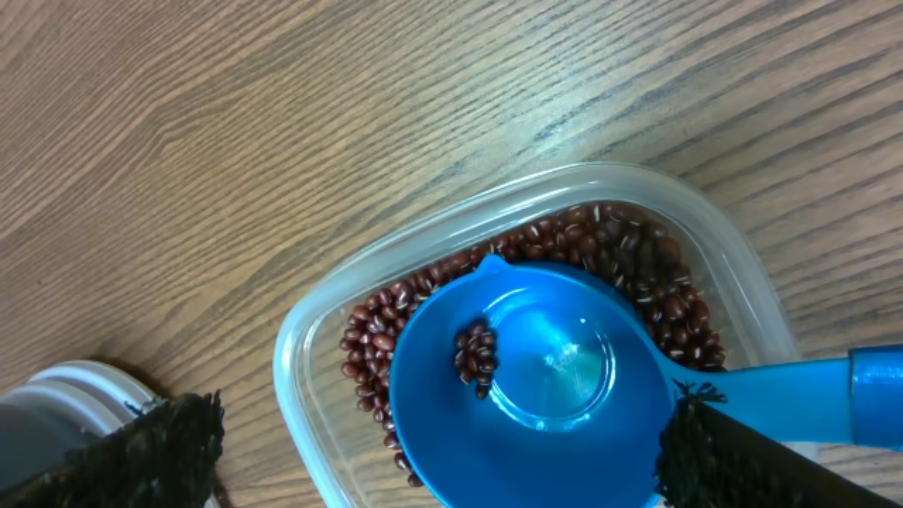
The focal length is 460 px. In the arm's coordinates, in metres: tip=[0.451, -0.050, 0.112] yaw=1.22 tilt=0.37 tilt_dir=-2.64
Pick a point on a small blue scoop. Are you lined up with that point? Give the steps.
Small blue scoop: at (550, 445)
Where the gripper would land: (511, 302)
Error right in the picture: about 0.018 m
Error up in the picture: about -0.052 m
Picture right, in the arm's axes = (cos(yaw), sin(yaw)) = (cos(1.22), sin(1.22)) = (0.344, 0.939)
Picture up, in the arm's axes = (-sin(yaw), cos(yaw)) = (-0.939, 0.344)
Move = error right * picture right + error up * picture up = 0.018 * (0.344, 0.939) + (-0.052) * (-0.939, 0.344) = (0.055, -0.001) m
Target = tip + move = (0.451, -0.050) + (0.055, -0.001) = (0.506, -0.051) m
Length of the move = sqrt(0.055^2 + (-0.001)^2) = 0.055 m
Lined up (within 0.02 m)? 0.055 >= 0.02, so no
